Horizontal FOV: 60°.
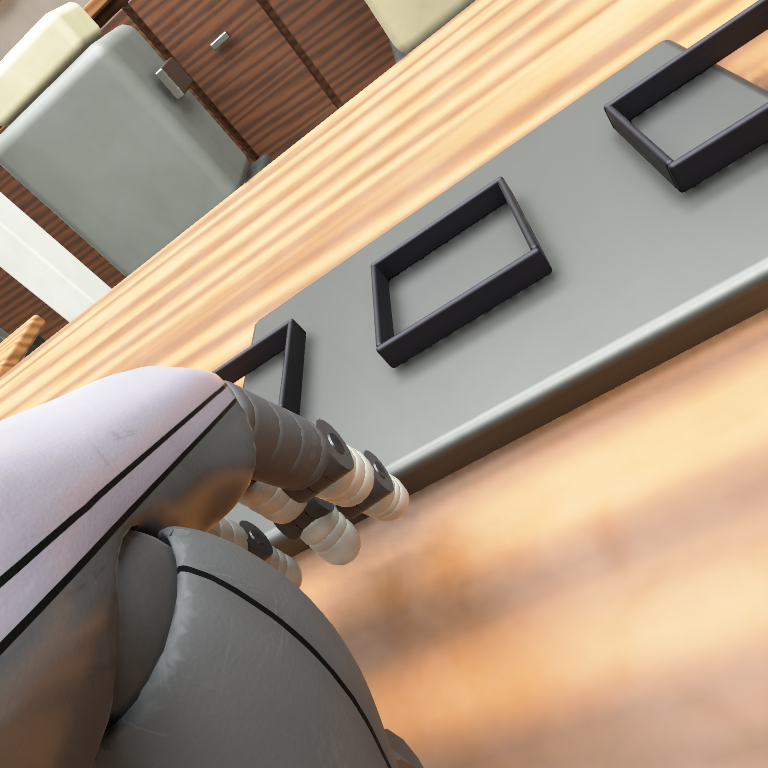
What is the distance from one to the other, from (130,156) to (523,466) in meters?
3.432

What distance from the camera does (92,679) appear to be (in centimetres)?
6.0

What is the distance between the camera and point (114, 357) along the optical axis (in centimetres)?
57.9

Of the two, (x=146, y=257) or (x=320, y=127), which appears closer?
(x=320, y=127)

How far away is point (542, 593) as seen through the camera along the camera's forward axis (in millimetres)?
173

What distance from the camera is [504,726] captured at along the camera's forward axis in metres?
0.156

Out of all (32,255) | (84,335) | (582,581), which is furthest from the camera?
(32,255)

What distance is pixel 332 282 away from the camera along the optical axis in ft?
1.172

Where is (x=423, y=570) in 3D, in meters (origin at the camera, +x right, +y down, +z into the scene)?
(0.012, 0.057, 0.203)

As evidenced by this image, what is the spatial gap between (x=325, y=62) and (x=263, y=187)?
136.84 inches

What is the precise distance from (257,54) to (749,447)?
4049 millimetres

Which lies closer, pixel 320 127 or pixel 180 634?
pixel 180 634

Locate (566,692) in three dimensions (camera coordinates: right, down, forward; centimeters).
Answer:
(4.2, 7.1, 15.3)

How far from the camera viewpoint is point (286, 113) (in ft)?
12.720

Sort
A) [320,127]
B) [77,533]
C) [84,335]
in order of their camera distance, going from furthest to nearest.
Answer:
[84,335] → [320,127] → [77,533]

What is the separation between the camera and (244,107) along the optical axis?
3.845 metres

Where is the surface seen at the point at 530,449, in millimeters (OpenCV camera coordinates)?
(46, 21, 209)

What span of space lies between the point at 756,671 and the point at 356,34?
4.035m

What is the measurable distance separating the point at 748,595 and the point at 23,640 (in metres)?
0.142

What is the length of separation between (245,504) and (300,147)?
55.1 centimetres

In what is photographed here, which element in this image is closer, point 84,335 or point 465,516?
point 465,516

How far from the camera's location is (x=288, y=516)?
0.191 metres

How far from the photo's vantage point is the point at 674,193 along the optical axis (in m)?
0.226
